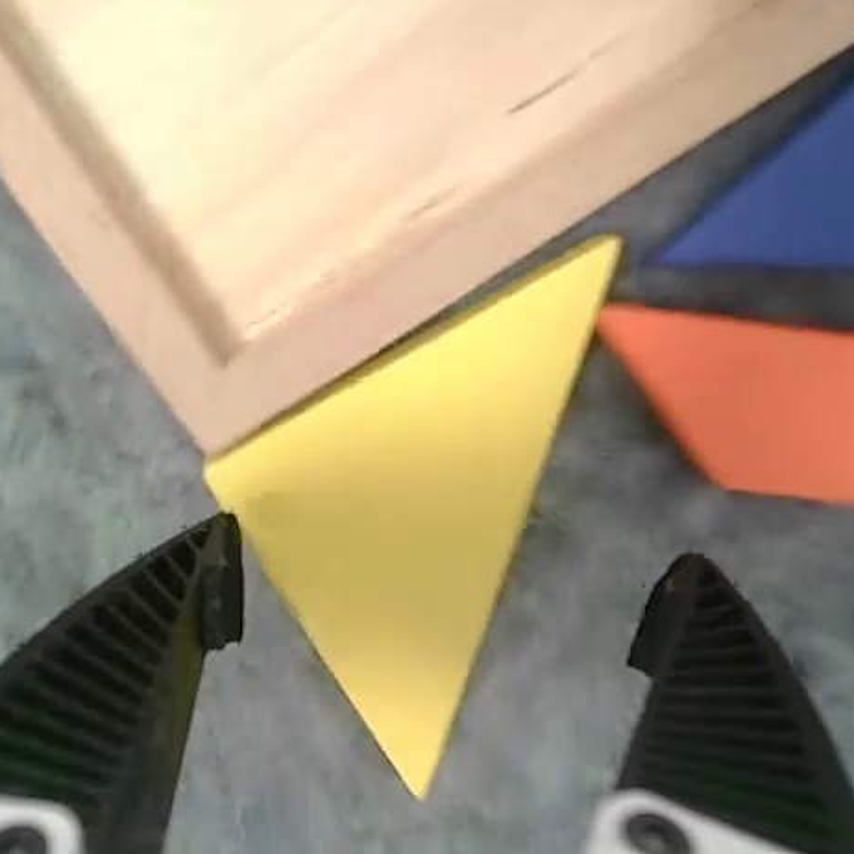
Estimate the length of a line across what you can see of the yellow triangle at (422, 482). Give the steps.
True size ≈ 4.5 cm
Edge pixels: (265, 426), (526, 520)
Size in the image = √((526 − 265)² + (520 − 426)²) = 277 px
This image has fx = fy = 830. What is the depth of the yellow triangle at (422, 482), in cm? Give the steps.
Depth = focal length × true size / size in the image = 830 × 4.5 / 277 = 13.5 cm
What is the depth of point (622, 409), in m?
0.136
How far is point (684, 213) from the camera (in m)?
0.129
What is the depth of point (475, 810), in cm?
15.5
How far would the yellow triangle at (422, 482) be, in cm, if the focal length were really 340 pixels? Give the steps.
Depth = focal length × true size / size in the image = 340 × 4.5 / 277 = 5.5 cm
